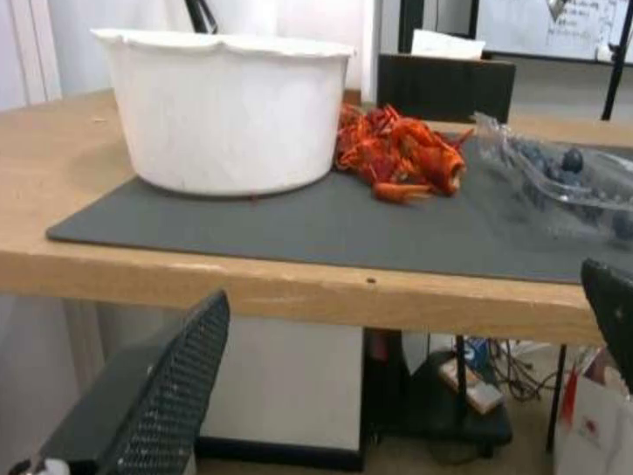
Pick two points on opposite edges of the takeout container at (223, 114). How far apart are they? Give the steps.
True size ≈ 17.7 cm
Opposite edges: (119, 110), (337, 120)
Size in the image = √((337 − 119)² + (120 − 110)²) = 218 px
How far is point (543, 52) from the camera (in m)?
2.405
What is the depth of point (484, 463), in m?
1.215
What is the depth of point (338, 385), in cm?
108.9
